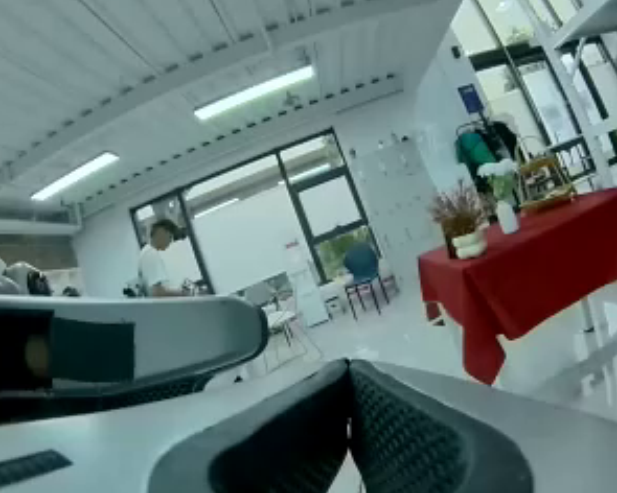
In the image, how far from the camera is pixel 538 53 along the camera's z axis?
4.006 meters

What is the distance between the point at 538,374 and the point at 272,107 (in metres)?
3.949

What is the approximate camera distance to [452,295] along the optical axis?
1025 mm

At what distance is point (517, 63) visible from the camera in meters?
4.078

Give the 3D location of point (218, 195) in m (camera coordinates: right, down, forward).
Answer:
(-1.263, -0.696, 4.355)

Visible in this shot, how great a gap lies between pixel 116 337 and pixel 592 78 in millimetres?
6935

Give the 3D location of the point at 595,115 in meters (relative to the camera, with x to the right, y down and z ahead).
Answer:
(4.925, -2.180, 3.846)

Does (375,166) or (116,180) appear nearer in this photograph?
(375,166)

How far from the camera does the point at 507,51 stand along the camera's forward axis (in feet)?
13.366

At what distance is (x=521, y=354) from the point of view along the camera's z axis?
1.501 meters

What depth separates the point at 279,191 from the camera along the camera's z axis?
4263 mm

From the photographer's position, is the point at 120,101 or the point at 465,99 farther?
the point at 465,99

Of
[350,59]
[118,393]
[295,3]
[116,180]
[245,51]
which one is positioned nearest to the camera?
[118,393]

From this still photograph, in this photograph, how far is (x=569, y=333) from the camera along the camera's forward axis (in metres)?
1.404

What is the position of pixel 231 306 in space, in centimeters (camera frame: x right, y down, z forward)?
(-3.0, 2.3, 12.2)

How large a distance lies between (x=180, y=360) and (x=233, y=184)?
4437 mm

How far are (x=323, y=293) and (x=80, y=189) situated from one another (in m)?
3.728

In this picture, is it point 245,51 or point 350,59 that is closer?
point 245,51

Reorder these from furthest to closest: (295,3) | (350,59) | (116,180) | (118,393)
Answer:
(116,180), (350,59), (295,3), (118,393)

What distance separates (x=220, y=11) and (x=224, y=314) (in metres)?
2.670

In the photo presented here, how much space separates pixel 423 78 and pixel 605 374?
3.954 meters

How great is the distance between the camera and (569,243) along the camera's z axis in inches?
31.75

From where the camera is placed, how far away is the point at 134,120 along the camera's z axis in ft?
10.008
